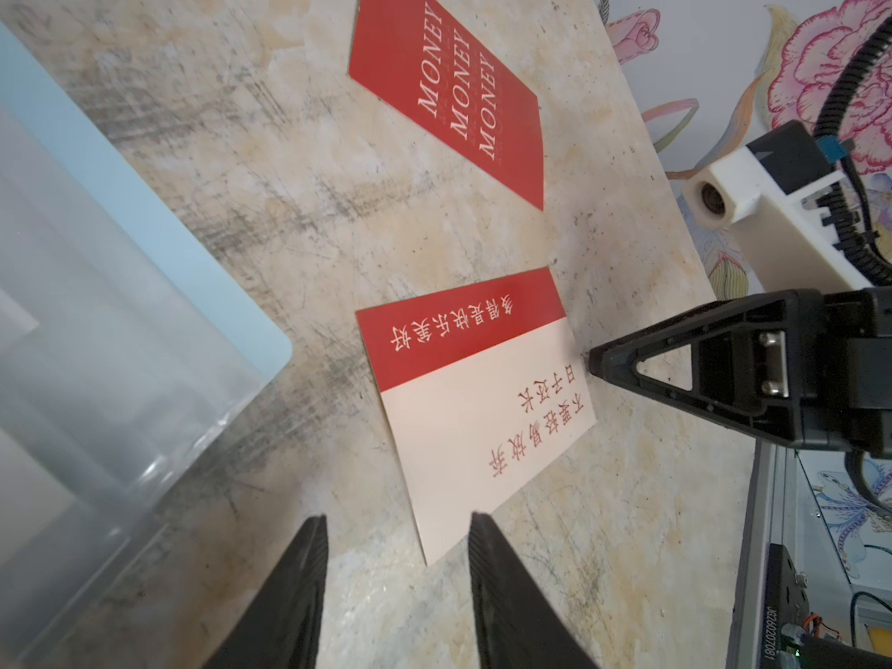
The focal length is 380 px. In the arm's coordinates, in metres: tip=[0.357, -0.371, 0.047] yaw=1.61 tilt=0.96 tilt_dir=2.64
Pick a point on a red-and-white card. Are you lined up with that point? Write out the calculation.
Red-and-white card: pixel (475, 360)
Going straight down, the gripper lands at: (338, 520)
Error right in the image ≈ 0.067 m
Error up in the image ≈ 0.058 m
Image right, in the arm's axes = (cos(yaw), sin(yaw)) = (cos(1.61), sin(1.61)) = (-0.039, 0.999)
Image up, in the arm's axes = (-sin(yaw), cos(yaw)) = (-0.999, -0.039)
Move = error right · image right + error up · image up = 0.067 · (-0.039, 0.999) + 0.058 · (-0.999, -0.039) = (-0.061, 0.065) m
Target = tip + move = (0.357, -0.371) + (-0.061, 0.065) = (0.296, -0.306) m
Length of the move = √((-0.061)² + 0.065²) = 0.089 m
Lined up (within 0.02 m)? 0.089 ≥ 0.02, so no
